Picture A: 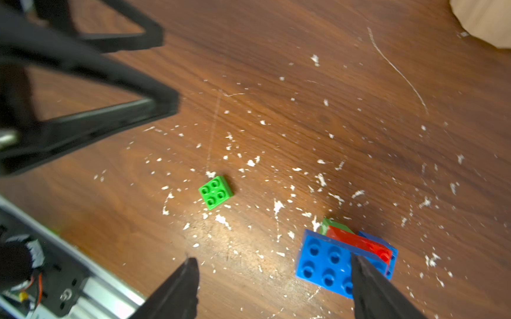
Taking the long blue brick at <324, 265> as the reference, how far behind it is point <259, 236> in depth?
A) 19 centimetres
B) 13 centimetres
B
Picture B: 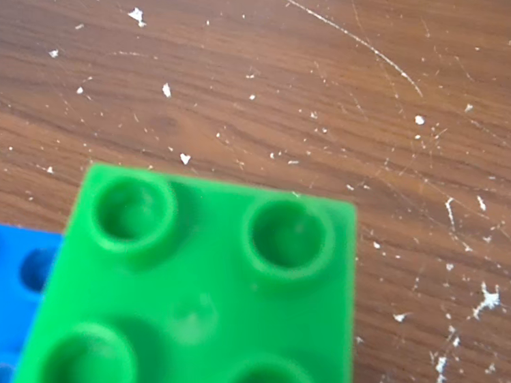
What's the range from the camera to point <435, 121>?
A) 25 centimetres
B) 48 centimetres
A
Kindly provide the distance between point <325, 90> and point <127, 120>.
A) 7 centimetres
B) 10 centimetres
B
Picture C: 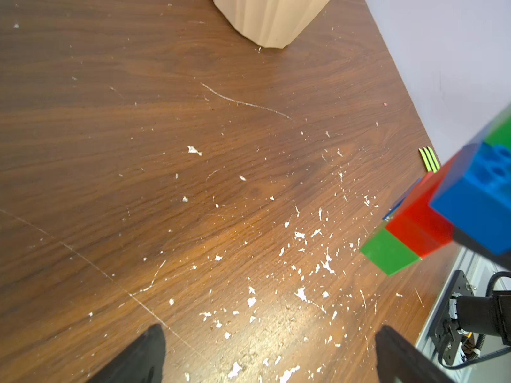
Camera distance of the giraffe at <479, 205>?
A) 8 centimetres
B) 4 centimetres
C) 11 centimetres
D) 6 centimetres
A
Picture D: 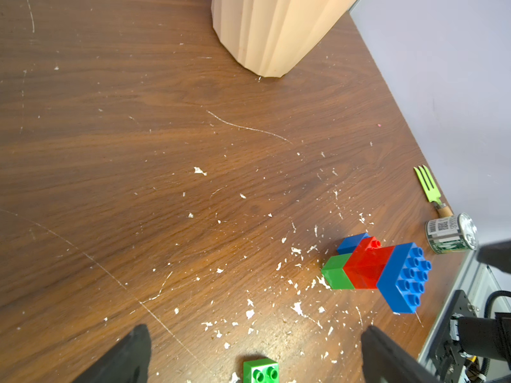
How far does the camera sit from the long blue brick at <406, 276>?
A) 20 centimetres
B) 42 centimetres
A
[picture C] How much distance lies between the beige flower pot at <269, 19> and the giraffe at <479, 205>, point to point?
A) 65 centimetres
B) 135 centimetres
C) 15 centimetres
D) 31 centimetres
D
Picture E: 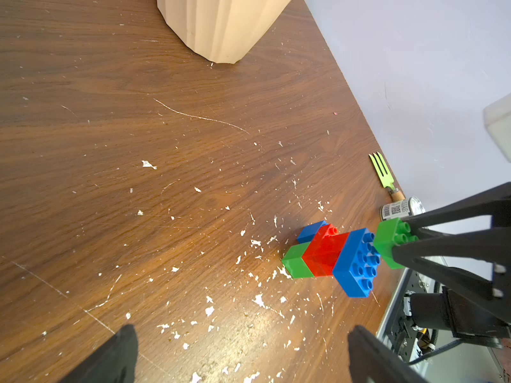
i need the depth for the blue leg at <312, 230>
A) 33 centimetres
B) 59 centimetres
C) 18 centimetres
A
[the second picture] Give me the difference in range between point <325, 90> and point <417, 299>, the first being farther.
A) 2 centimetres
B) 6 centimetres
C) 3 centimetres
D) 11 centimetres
B
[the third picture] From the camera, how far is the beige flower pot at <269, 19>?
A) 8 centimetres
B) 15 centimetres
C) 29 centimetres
C
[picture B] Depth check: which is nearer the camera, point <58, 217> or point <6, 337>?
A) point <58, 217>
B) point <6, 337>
B
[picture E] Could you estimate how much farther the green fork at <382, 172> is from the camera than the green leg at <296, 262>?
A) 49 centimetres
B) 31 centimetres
B
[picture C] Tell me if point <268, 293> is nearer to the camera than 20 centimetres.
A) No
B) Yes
A
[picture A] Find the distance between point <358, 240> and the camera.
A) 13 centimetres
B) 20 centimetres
B
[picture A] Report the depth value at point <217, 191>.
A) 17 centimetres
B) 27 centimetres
B
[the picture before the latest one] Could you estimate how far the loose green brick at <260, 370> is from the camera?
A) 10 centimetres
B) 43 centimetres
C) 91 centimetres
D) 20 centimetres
D
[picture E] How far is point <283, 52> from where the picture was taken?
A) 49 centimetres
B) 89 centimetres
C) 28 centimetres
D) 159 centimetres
A
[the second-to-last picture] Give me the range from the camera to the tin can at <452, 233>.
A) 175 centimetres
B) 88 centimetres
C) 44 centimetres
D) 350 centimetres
C
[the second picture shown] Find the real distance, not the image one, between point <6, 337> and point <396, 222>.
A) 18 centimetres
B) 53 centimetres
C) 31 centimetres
A
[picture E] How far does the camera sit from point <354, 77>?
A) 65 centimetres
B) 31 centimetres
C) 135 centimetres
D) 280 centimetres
A
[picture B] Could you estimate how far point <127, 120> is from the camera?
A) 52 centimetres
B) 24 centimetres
B
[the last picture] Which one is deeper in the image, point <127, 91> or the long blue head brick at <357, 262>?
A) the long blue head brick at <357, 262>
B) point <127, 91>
B
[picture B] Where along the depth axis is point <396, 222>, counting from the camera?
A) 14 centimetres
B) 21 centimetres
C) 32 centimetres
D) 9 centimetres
B
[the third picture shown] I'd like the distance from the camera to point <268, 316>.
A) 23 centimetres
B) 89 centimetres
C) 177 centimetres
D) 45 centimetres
A
